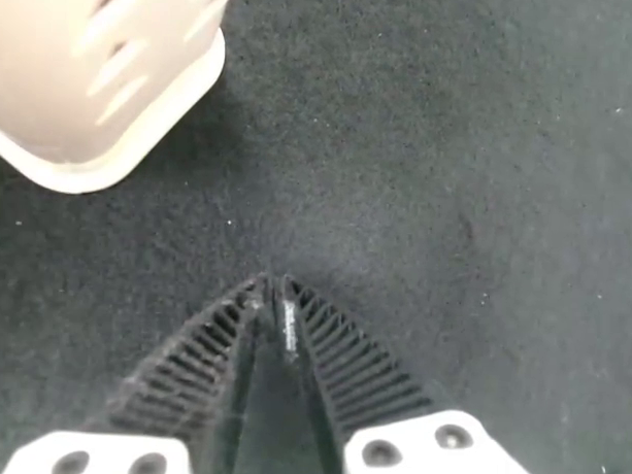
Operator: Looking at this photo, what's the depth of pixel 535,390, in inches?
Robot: Approx. 7.0in
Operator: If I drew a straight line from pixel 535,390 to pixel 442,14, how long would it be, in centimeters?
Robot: Approx. 14.7cm
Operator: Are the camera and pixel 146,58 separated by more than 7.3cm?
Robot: Yes
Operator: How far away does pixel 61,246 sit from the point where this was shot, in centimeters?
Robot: Approx. 12.7cm
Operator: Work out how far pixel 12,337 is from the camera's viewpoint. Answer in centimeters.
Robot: Approx. 12.1cm
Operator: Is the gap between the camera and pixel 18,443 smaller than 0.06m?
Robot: No
